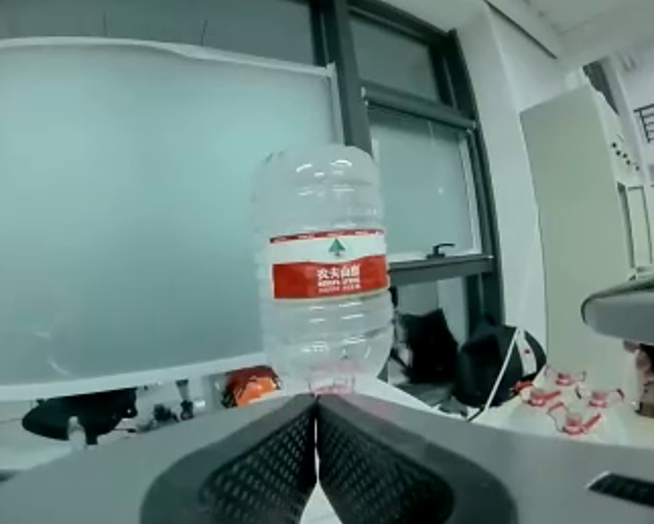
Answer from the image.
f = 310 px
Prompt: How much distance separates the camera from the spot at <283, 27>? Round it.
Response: about 1.16 meters

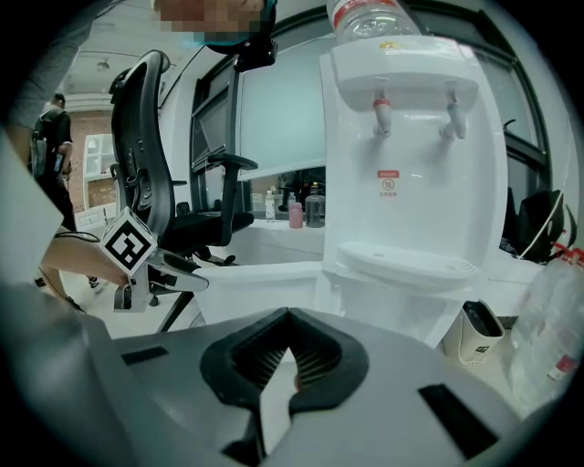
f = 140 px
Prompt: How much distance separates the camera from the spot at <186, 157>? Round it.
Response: about 1.39 meters

